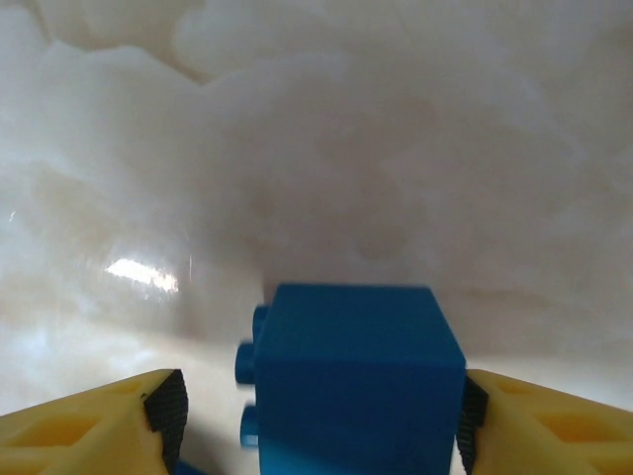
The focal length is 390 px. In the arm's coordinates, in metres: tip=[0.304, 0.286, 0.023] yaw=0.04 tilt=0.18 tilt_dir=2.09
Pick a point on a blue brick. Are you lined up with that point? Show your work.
Blue brick: at (354, 366)
Where the gripper would land: (319, 388)
Error right in the picture ≈ 0.008 m
Error up in the picture ≈ 0.019 m
Picture right, in the arm's axes = (cos(yaw), sin(yaw)) = (cos(0.04), sin(0.04)) = (0.999, 0.040)
Picture up, in the arm's axes = (-sin(yaw), cos(yaw)) = (-0.040, 0.999)
Move = error right · picture right + error up · picture up = 0.008 · (0.999, 0.040) + 0.019 · (-0.040, 0.999) = (0.007, 0.019) m
New position = tip + move = (0.304, 0.286) + (0.007, 0.019) = (0.311, 0.305) m
Length of the move = √(0.007² + 0.019²) = 0.02025 m
Lined up (within 0.02 m)? 0.02025 ≥ 0.02, so no
